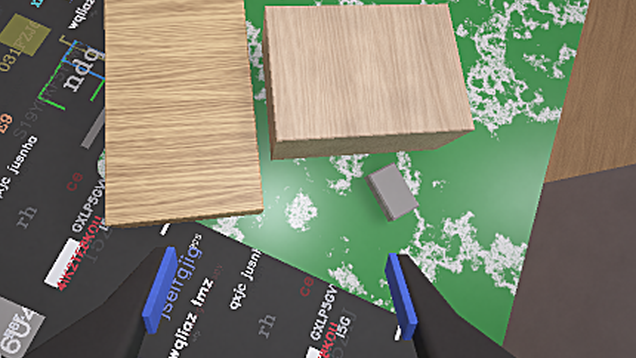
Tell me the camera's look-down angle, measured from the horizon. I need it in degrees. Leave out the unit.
75
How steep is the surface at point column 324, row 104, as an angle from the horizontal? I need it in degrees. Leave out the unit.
0
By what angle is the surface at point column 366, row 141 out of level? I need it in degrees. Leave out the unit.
89
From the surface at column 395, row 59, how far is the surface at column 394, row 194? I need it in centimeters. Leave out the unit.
9.5
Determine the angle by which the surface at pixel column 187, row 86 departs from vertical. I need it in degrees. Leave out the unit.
90
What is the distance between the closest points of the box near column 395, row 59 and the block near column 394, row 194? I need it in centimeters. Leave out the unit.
0.9
